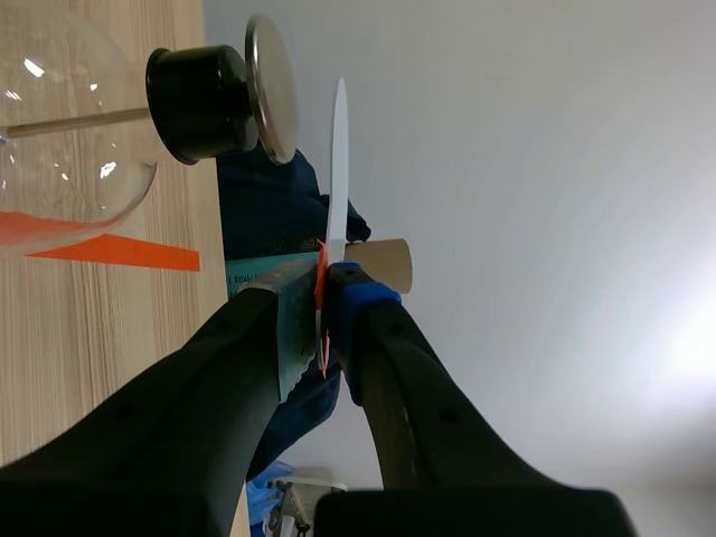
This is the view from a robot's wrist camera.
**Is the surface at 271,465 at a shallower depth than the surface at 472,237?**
no

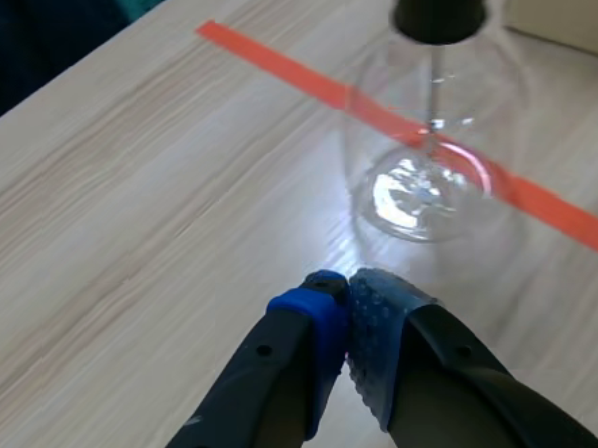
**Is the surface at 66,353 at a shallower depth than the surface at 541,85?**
yes

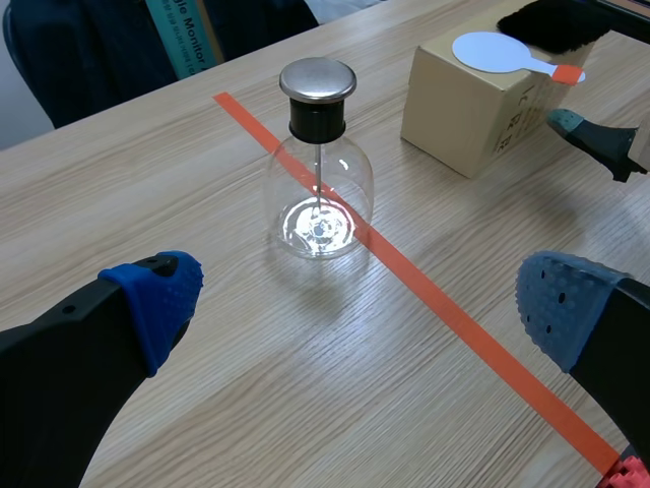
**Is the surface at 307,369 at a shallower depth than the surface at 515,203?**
yes

